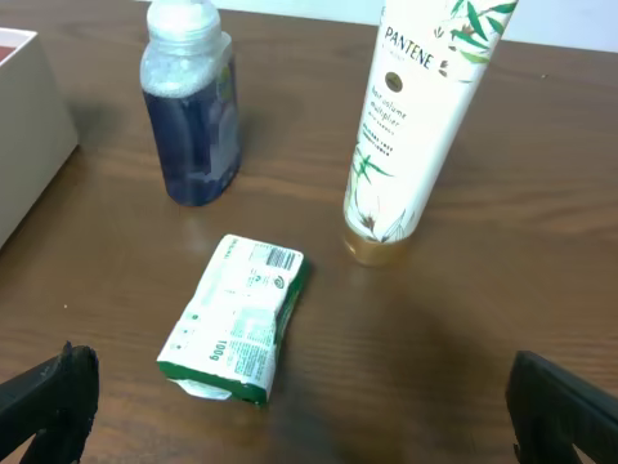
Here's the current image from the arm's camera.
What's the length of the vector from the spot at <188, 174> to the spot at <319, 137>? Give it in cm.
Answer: 14cm
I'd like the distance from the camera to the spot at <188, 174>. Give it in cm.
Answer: 28cm
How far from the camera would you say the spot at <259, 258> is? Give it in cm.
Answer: 24cm
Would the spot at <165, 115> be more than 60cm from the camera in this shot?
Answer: No
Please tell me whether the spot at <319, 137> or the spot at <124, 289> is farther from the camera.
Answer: The spot at <319, 137>
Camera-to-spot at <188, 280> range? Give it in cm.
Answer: 26cm
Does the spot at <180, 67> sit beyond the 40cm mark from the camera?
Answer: No
